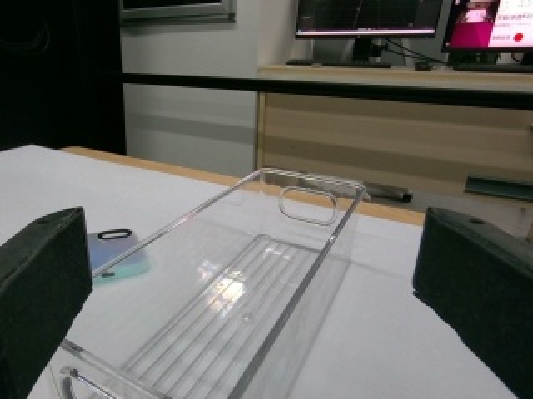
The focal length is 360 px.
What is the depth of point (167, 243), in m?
0.233
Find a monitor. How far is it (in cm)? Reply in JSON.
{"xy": [360, 20], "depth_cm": 154.1}
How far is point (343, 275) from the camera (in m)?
0.298
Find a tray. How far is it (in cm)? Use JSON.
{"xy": [199, 330], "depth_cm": 24.6}
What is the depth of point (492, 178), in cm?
117.7
